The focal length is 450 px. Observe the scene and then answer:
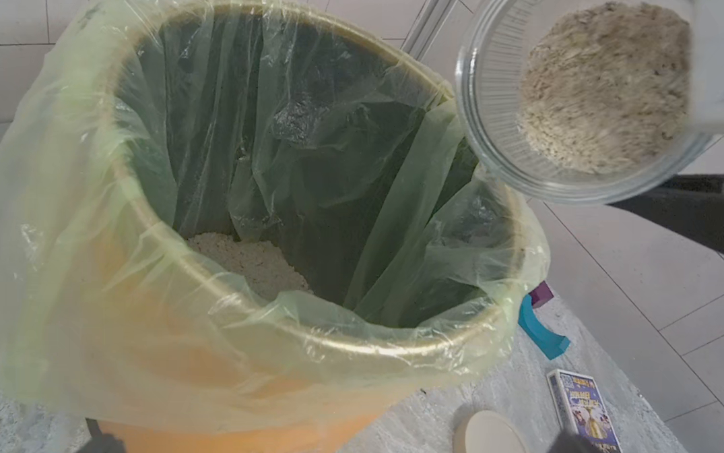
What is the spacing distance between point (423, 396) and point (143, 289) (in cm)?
37.2

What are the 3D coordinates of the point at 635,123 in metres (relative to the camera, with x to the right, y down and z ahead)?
(0.098, -0.035, 0.165)

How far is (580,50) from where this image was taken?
0.566ft

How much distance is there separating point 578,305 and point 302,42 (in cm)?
61.3

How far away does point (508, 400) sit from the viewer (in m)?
0.520

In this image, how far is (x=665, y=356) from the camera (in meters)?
0.657

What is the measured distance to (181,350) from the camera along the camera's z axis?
0.166 m

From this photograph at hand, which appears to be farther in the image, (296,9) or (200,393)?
(296,9)

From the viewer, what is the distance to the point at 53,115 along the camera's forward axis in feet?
0.525

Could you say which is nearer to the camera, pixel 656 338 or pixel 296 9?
pixel 296 9

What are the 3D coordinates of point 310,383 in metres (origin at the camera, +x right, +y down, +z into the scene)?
(-0.020, 0.054, 0.172)

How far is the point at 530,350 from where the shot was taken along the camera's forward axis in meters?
0.578

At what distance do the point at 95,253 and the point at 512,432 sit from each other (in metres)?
0.444

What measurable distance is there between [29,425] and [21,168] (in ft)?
0.804

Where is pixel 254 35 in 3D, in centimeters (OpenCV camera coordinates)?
(-6.9, -11.3, 27.5)

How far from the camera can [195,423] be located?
194 mm

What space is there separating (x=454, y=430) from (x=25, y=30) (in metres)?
0.550

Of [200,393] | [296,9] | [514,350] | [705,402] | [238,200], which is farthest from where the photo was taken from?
[705,402]

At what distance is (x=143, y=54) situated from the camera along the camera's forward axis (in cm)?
20.3

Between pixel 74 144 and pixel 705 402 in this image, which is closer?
pixel 74 144

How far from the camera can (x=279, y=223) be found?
42.0 centimetres

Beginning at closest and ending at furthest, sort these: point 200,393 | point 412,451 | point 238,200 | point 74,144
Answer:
1. point 74,144
2. point 200,393
3. point 238,200
4. point 412,451

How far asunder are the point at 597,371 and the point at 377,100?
0.495 metres
